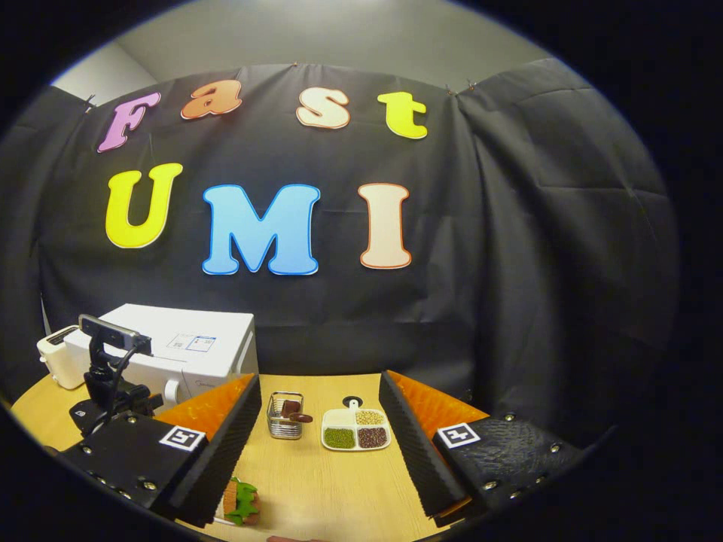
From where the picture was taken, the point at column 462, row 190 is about 30 inches away.
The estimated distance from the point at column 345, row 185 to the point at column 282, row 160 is 8 inches.
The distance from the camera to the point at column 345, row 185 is 26 inches.
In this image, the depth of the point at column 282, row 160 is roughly 24 inches.
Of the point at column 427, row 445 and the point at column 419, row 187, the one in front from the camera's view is the point at column 427, row 445.
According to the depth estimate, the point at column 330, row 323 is 27 inches from the camera.
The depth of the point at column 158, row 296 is 20 inches.
